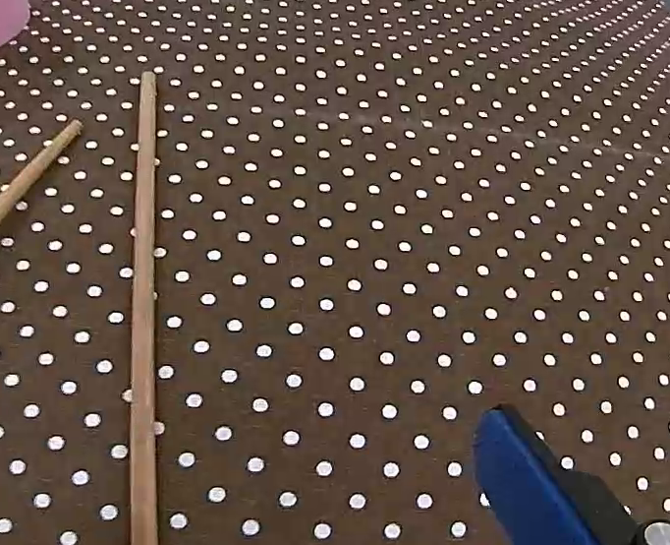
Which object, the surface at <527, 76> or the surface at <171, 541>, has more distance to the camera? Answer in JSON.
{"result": "surface at <527, 76>"}

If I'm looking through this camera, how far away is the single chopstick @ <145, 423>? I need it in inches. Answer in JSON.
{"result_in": 5.6}

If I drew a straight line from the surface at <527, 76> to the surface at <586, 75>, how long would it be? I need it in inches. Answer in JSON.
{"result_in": 1.5}

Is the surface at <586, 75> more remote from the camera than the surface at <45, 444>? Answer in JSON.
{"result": true}

